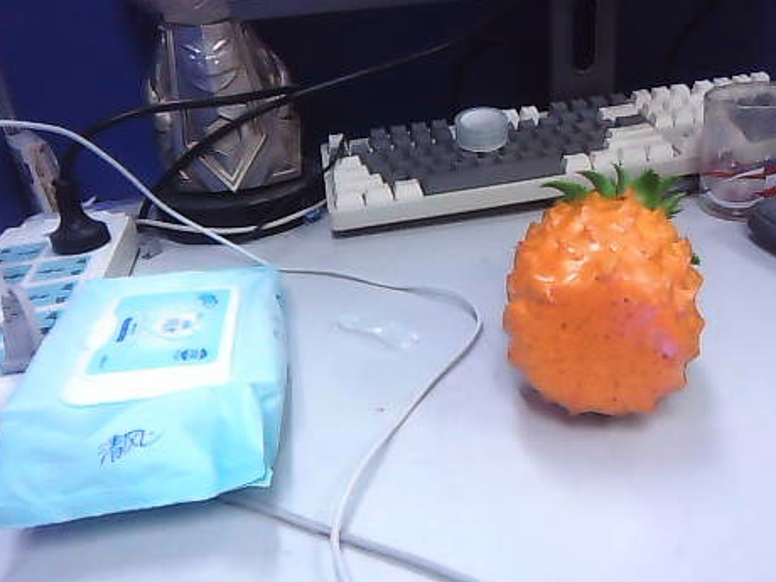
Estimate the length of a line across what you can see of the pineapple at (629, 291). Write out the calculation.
Physical size ~ 9.2 cm
Edge pixels: (507, 297), (701, 289)
Size in the image = sqrt((701 - 507)**2 + (297 - 289)**2) = 194 px
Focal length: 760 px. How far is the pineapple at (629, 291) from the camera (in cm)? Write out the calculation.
Distance = focal length * physical size / size in the image = 760 * 9.2 / 194 = 36.0 cm
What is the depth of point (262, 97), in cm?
62.9
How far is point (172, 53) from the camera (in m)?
0.615
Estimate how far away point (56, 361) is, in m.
0.379
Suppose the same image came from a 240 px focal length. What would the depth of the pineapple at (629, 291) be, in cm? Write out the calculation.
Distance = focal length * physical size / size in the image = 240 * 9.2 / 194 = 11.4 cm
